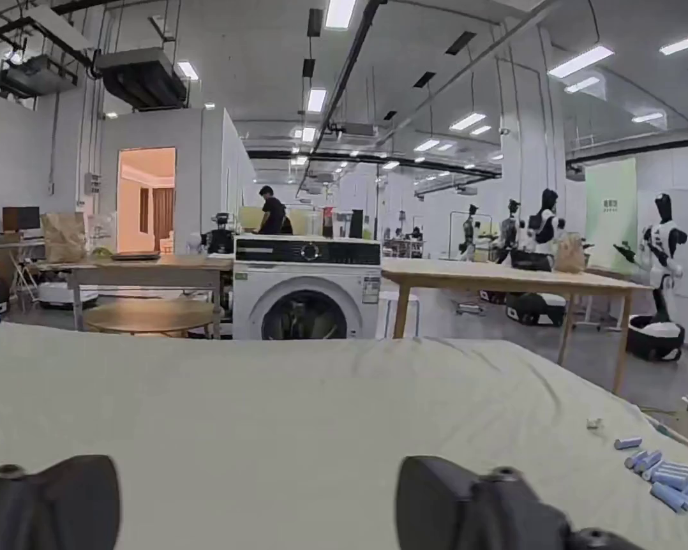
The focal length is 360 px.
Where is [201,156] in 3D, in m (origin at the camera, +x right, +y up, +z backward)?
(-2.372, 2.099, -5.738)

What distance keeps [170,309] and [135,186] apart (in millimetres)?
5562

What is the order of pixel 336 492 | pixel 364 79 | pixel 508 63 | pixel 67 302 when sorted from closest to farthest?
1. pixel 336 492
2. pixel 67 302
3. pixel 508 63
4. pixel 364 79

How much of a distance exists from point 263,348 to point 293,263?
53.3cm

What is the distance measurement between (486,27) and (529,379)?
7.726 meters

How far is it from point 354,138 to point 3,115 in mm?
7170

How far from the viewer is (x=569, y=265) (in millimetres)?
2143

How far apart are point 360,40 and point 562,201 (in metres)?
4.336

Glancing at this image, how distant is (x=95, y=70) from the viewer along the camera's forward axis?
160.90 inches

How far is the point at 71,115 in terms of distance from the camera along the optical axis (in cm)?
448.4

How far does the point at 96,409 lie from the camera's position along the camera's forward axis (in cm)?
46.0

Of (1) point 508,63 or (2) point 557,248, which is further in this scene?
(1) point 508,63

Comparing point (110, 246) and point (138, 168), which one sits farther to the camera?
point (138, 168)

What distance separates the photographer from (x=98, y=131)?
5083mm

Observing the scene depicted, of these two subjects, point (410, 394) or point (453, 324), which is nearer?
point (410, 394)

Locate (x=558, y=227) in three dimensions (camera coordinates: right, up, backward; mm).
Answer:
(2454, 547, -3711)

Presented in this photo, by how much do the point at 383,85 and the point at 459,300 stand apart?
6.073 m

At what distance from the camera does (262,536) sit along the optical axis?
29.1cm

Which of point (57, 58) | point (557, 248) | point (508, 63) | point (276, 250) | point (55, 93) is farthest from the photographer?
point (508, 63)

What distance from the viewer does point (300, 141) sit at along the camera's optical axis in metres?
8.315

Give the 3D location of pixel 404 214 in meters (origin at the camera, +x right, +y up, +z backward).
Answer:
(1.337, 1.301, -7.775)

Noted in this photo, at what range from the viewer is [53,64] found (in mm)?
3555

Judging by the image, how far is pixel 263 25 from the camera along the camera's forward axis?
235.37 inches
